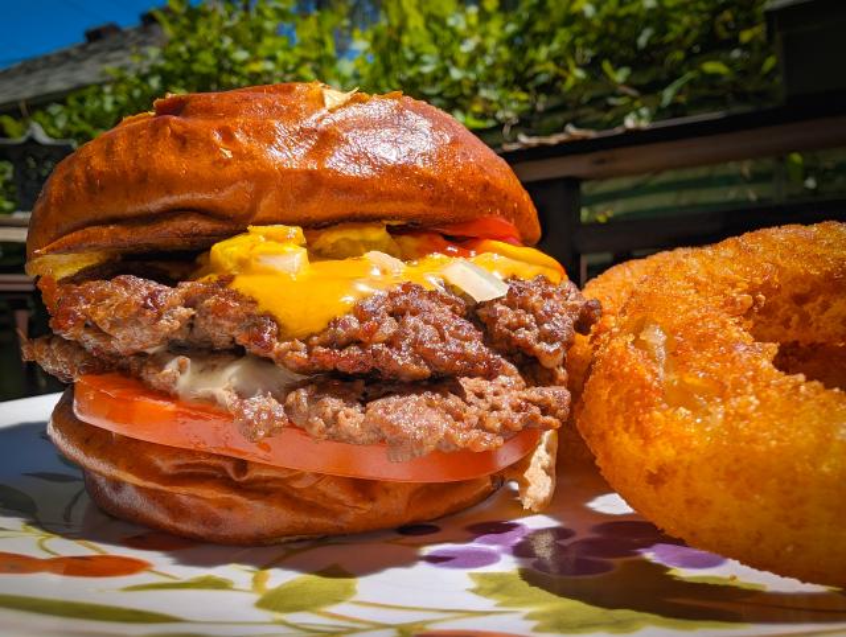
Operator: How far away from the viewer does the bottom bun at (242, 489) sit?
Options: 22.5 centimetres | 11.7 centimetres | 43.1 centimetres
Robot: 22.5 centimetres
Operator: Along the viewing direction, how far away is the melted cheddar cheese at (354, 268)?
Options: 99.6 centimetres | 47.5 centimetres | 10.8 centimetres | 22.6 centimetres
Robot: 22.6 centimetres
Operator: Distance of the top bun at (272, 169) from the lens?
Options: 85.9 centimetres | 22.8 centimetres | 44.2 centimetres | 11.7 centimetres
Robot: 22.8 centimetres
Operator: What's the camera's distance to the tomato slice at (276, 449)?
Options: 21.8 centimetres | 40.0 centimetres
Robot: 21.8 centimetres
